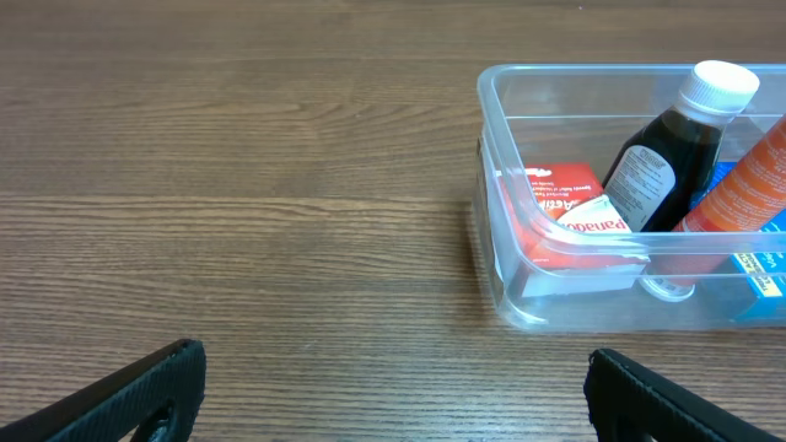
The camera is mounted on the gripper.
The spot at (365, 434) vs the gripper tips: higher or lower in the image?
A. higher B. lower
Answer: B
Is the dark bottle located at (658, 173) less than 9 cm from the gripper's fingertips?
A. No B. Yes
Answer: A
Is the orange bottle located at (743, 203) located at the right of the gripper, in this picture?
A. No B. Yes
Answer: B
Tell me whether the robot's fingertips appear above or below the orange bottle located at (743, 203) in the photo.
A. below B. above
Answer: A
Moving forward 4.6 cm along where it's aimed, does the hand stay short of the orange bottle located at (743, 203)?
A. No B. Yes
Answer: B
